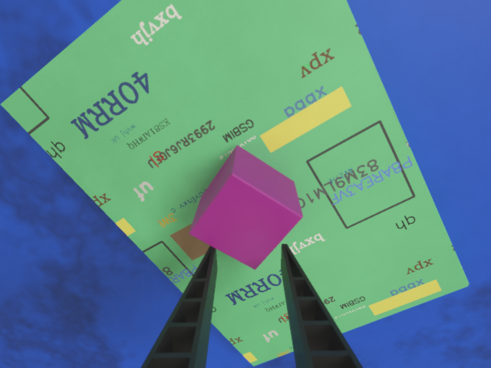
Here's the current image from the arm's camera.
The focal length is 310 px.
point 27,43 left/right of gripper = left
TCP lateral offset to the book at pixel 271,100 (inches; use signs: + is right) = +0.4
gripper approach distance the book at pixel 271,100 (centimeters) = 2.1
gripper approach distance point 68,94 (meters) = 0.024
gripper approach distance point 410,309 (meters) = 0.043
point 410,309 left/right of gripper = right
